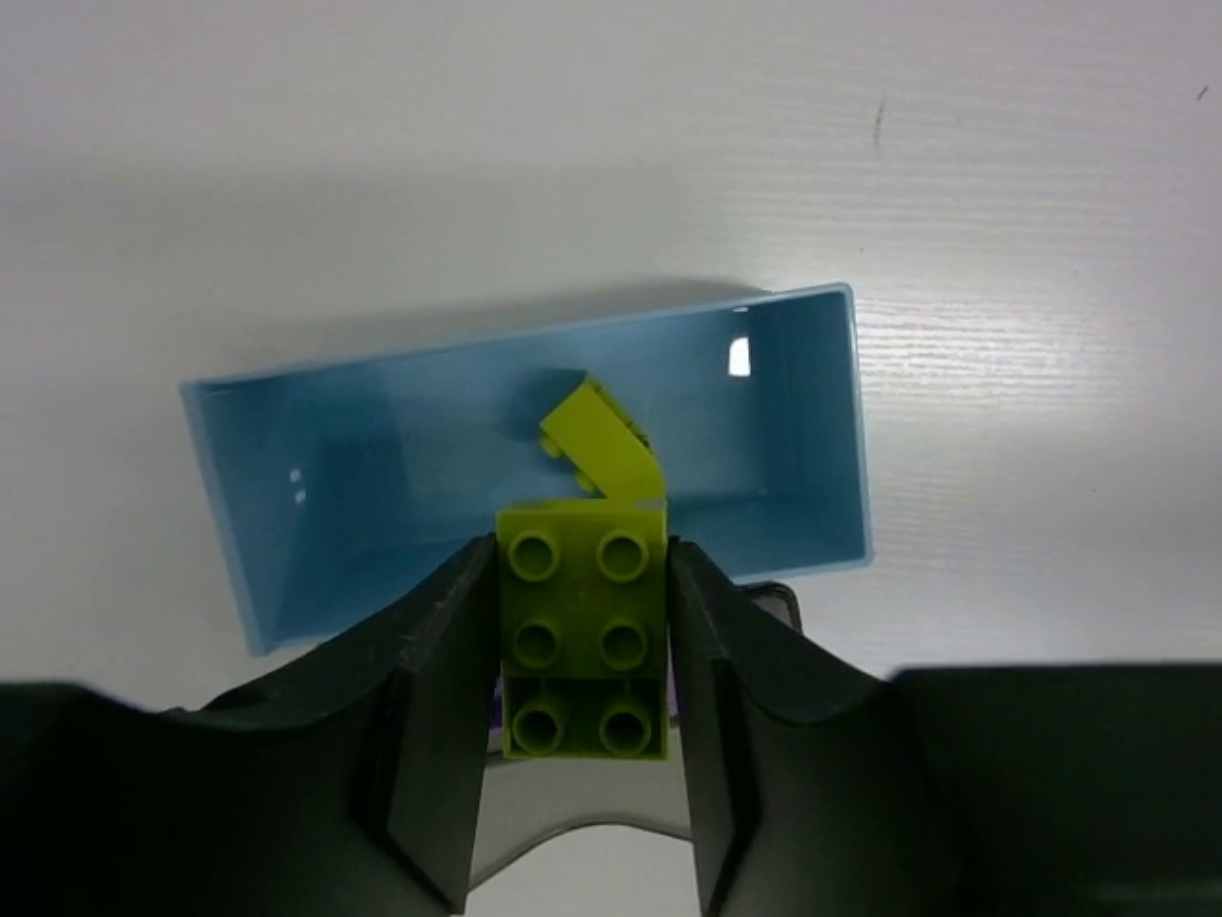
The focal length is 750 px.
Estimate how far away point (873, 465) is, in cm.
26.5
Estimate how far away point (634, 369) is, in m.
0.25
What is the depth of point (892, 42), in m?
0.24
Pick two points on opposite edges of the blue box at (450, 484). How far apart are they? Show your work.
Physical size ~ 16.5 cm
Opposite edges: (216, 520), (860, 423)
Size in the image = sqrt((860 - 216)**2 + (520 - 423)**2) = 651 px
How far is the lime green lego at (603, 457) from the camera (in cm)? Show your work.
Physical size ~ 2.5 cm
Opposite edges: (578, 483), (635, 426)
Size in the image = sqrt((635 - 578)**2 + (483 - 426)**2) = 81 px
Depth = focal length * physical size / size in the image = 750 * 2.5 / 81 = 23.1 cm
